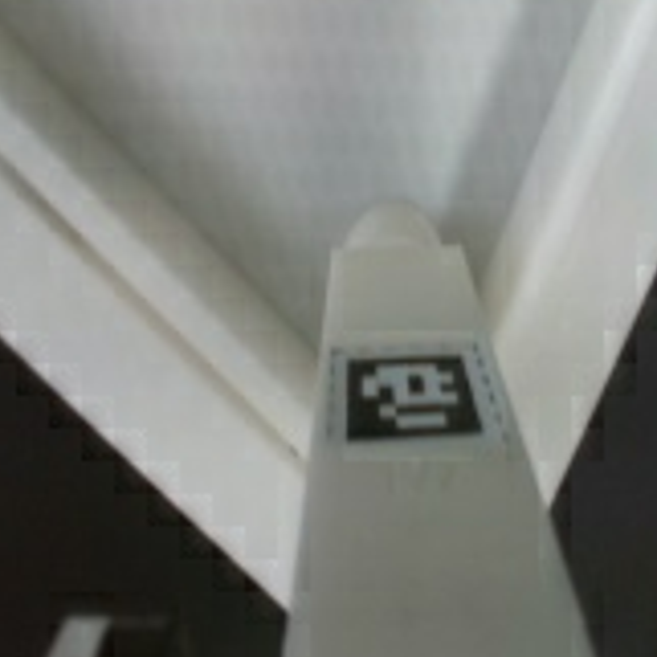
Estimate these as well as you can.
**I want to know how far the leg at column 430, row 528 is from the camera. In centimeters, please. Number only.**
7.8

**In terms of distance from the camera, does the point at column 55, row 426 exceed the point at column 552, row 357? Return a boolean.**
true

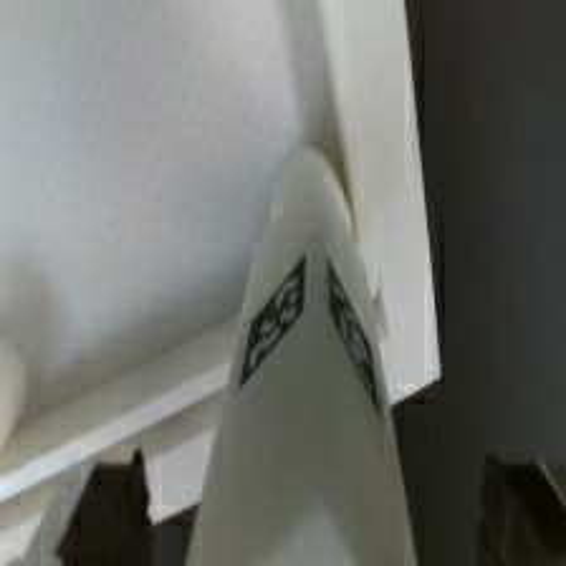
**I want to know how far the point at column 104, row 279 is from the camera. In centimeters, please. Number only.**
19.5

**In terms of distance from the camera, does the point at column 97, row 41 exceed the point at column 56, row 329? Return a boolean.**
false

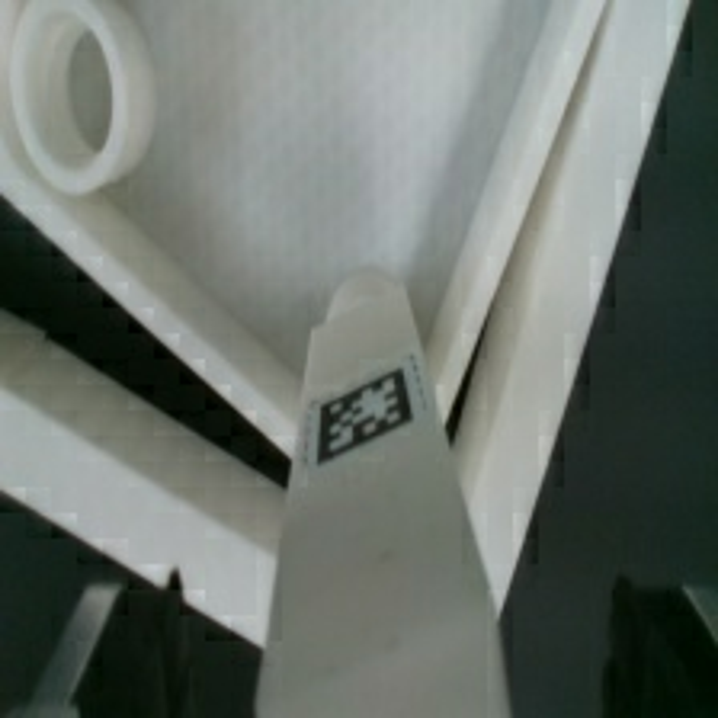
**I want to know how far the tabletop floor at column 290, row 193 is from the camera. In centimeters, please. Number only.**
17.8

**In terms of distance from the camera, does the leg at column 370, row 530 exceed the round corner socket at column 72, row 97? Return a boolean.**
false

